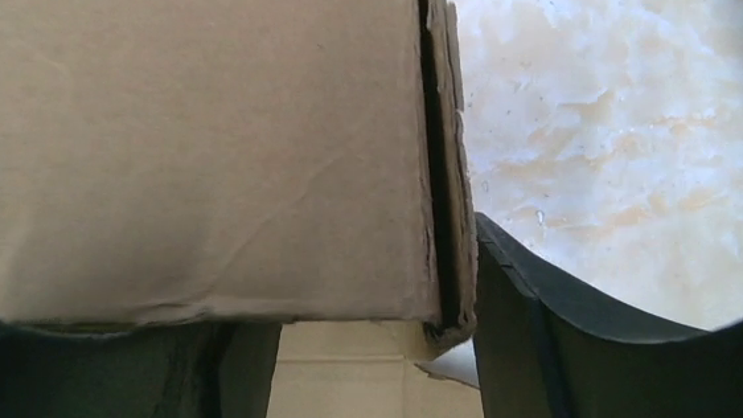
| tool tip to the cardboard at (214, 138) (metres) | 0.074 |
